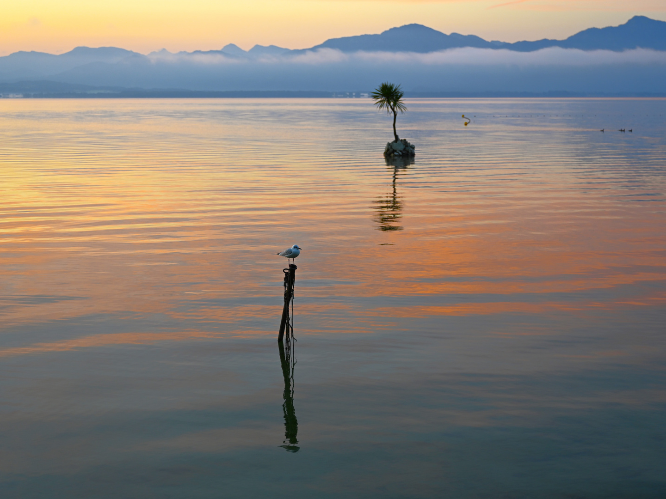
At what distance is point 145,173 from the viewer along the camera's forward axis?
5168 cm

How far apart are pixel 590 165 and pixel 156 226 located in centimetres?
4127

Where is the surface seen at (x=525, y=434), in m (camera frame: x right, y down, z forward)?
(3.57, 3.42, 12.73)

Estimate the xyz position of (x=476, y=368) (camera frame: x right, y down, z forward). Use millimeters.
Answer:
(3259, 2712, 15634)

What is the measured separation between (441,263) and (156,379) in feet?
42.4

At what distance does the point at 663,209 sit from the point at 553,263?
14.9m

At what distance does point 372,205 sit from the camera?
124ft

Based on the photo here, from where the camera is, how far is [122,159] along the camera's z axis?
61.3 meters

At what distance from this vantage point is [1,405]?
13865mm

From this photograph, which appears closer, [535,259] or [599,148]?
[535,259]

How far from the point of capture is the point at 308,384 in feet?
49.3

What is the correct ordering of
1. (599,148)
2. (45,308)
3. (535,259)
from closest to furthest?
(45,308)
(535,259)
(599,148)

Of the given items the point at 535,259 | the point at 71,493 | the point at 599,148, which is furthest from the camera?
the point at 599,148

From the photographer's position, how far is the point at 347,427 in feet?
43.0

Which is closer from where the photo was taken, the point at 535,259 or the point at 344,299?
the point at 344,299

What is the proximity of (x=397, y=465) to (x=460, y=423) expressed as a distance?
188 centimetres

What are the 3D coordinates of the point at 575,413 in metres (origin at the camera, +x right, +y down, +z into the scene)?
(4.75, 3.23, 13.49)

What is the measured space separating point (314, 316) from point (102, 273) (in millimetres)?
8343

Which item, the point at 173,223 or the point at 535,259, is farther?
the point at 173,223

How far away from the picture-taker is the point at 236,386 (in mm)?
14885

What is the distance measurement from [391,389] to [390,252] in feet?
41.1

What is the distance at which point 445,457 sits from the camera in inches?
475

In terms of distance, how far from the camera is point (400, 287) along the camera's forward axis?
2190 centimetres
